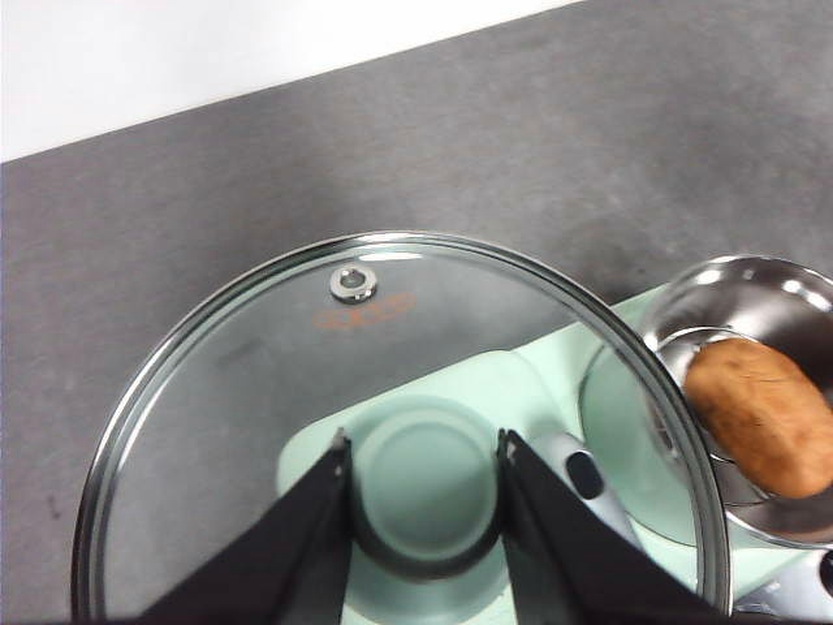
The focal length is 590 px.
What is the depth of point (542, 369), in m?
0.378
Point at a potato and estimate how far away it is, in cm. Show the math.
Location: (762, 409)
Edge pixels: (725, 448), (809, 381)
Span in pixels = sqrt((809 - 725)^2 + (448 - 381)^2) = 107 px
Actual span ≈ 5.7 cm
Depth = focal length * actual span / span in pixels = 590 * 5.7 / 107 = 31.4 cm
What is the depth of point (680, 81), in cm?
57.4
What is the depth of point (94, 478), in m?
0.142
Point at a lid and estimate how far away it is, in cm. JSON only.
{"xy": [184, 472], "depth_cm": 38.3}
